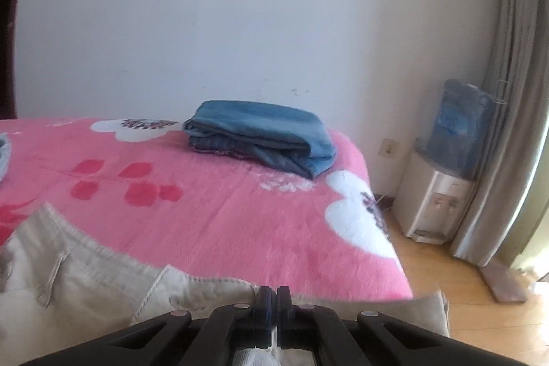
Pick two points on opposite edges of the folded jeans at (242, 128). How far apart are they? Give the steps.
Actual size ≈ 23.4 cm
Opposite edges: (192, 116), (336, 152)
Size in the image = √((336 − 192)² + (152 − 116)²) = 148 px
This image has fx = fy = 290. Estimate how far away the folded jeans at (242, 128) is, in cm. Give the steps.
Depth = focal length × actual size / size in the image = 290 × 23.4 / 148 = 45.9 cm
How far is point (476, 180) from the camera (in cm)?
106.5
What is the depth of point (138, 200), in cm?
31.9
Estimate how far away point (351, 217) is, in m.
0.345
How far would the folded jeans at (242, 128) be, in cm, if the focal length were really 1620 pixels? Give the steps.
Depth = focal length × actual size / size in the image = 1620 × 23.4 / 148 = 256.1 cm
